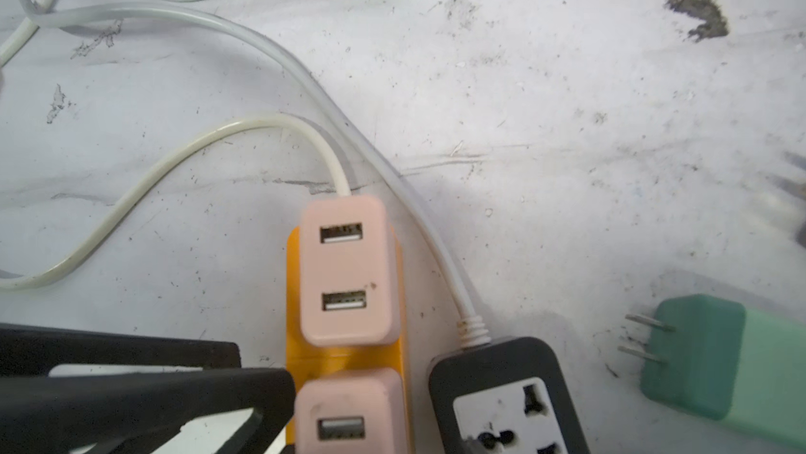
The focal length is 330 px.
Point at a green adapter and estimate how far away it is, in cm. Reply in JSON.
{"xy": [741, 367], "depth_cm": 11.3}
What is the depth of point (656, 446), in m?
0.135
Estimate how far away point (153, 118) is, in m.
0.212
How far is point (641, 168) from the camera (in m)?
0.158
